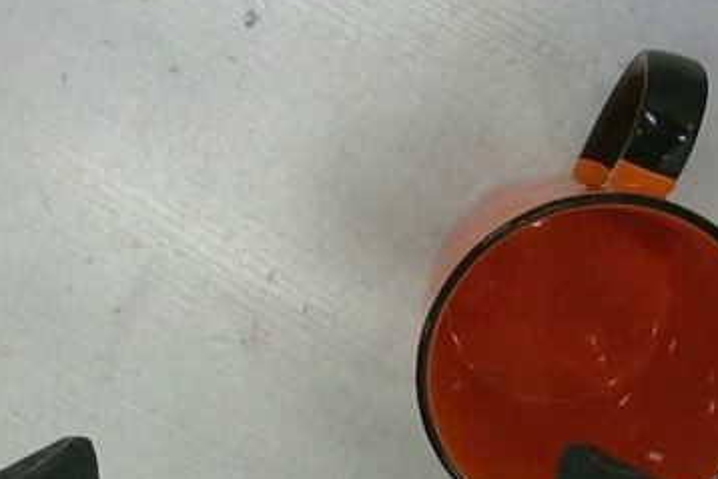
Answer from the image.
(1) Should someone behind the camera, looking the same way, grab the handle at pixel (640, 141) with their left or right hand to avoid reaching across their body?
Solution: Right.
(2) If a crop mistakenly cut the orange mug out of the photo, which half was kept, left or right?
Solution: Left.
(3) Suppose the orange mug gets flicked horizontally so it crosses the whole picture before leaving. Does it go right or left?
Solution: Left.
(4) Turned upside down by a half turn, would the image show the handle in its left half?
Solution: Yes.
